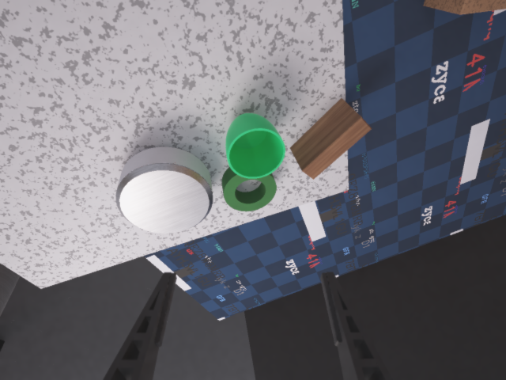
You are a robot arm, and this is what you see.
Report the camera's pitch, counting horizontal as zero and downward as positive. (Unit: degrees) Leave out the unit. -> 48
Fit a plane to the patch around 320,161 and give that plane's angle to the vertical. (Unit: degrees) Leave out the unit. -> 89
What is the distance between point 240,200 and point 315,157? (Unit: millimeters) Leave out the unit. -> 91
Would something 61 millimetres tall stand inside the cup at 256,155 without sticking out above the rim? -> No
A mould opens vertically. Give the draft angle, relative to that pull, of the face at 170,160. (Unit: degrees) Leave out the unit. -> 1
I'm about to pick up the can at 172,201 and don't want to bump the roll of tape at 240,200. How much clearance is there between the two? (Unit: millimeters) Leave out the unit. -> 11
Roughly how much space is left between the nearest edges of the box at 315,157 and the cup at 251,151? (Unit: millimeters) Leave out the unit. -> 25
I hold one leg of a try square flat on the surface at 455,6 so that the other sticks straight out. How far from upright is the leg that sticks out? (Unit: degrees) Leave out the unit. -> 90
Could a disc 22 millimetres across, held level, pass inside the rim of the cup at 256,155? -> Yes
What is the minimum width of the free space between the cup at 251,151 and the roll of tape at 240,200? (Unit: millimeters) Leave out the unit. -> 10
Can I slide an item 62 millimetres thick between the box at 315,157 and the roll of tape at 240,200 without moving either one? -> No
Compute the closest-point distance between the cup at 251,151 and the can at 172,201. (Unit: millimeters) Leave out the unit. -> 29
